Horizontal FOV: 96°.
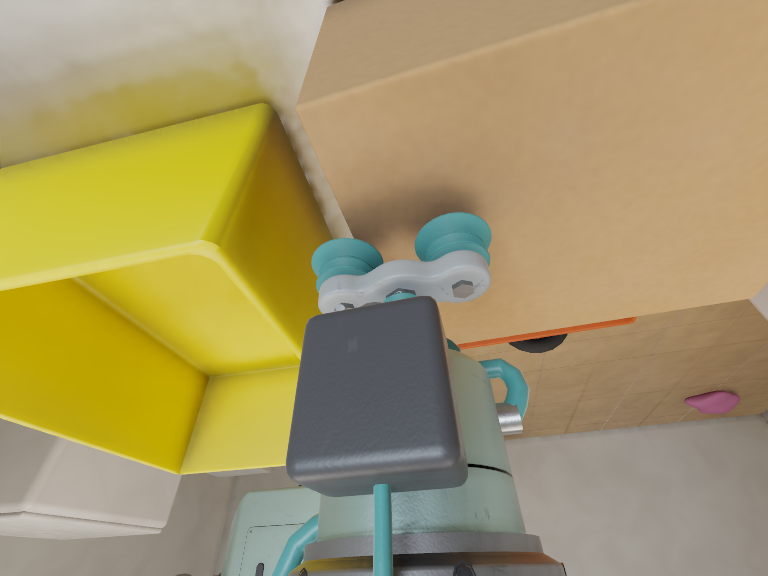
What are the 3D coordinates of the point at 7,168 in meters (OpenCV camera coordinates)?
(-0.299, -0.095, 0.274)

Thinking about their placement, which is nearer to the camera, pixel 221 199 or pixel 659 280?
pixel 221 199

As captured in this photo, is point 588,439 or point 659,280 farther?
point 588,439

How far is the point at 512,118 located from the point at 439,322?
0.299ft

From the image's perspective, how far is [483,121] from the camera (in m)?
0.124

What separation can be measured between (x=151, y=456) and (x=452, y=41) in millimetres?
539

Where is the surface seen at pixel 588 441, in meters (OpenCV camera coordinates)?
(2.074, 1.557, 3.499)

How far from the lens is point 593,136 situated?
12.9 centimetres

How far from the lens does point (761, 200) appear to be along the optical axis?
0.154 metres

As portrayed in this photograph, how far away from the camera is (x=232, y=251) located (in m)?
0.165

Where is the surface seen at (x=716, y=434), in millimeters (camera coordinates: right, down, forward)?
(3145, 1386, 3263)

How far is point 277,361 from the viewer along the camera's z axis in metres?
0.534

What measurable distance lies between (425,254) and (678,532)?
4.272 meters

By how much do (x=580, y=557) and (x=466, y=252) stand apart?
406.2 centimetres

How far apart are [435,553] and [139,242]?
0.173m

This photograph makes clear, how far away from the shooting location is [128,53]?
22.4cm

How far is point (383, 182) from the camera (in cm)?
14.2

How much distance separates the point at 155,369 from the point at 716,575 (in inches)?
168.67

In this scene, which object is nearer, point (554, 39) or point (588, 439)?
point (554, 39)

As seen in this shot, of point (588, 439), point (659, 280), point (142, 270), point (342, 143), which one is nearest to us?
point (342, 143)

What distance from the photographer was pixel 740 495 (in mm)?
2966

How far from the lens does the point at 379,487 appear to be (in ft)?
0.208

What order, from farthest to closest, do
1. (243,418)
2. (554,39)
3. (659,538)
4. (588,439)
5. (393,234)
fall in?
1. (588,439)
2. (659,538)
3. (243,418)
4. (393,234)
5. (554,39)
